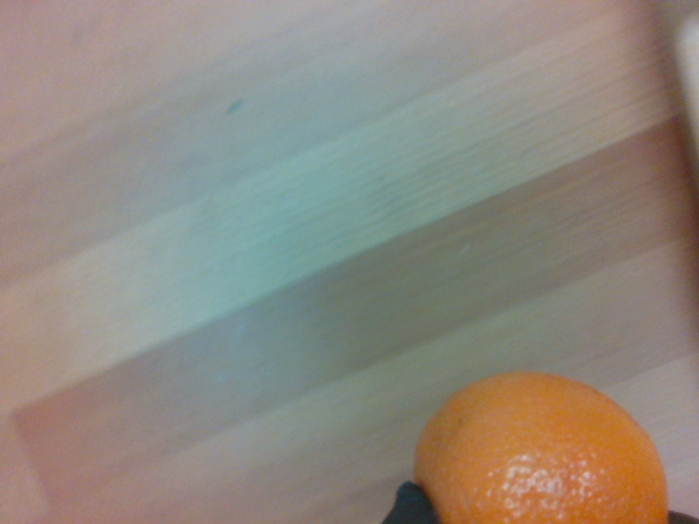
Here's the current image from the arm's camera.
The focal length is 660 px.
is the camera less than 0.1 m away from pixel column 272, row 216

No

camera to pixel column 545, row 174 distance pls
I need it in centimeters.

~20.1 cm

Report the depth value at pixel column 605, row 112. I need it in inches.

~7.8 in

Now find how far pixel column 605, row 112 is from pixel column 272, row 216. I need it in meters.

~0.105 m

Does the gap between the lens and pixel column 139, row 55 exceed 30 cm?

No

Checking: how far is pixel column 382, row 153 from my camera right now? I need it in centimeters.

~20.2 cm

